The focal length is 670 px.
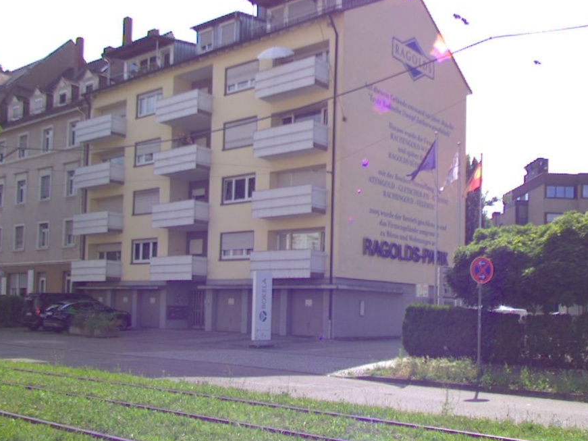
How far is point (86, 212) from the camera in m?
43.4

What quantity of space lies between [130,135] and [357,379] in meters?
28.6

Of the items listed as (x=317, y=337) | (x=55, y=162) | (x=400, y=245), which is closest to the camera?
(x=317, y=337)

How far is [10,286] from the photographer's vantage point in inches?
1947

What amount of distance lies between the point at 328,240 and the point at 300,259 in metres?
1.56

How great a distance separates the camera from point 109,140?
4170 cm

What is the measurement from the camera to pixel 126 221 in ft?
133

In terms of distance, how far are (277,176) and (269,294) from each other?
29.5 ft

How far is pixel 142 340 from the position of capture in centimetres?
3145

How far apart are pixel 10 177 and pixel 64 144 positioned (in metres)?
7.33

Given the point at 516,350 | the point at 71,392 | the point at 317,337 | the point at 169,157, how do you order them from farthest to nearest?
the point at 169,157, the point at 317,337, the point at 516,350, the point at 71,392

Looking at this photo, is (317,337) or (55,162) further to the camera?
(55,162)

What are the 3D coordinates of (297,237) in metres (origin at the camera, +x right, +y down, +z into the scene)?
(0.19, 0.80, 32.50)

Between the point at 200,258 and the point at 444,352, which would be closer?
the point at 444,352

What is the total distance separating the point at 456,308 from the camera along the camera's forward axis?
22.4m

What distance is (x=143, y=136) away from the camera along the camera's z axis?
1586 inches

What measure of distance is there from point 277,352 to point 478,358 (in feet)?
28.3

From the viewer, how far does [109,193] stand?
42.0 meters

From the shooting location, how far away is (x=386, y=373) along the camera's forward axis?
54.0 ft

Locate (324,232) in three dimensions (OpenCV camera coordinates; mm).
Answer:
(1407, 544, 30438)

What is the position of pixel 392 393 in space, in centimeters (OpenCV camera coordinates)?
(202, 344, 1351)

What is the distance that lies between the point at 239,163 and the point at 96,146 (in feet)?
43.0
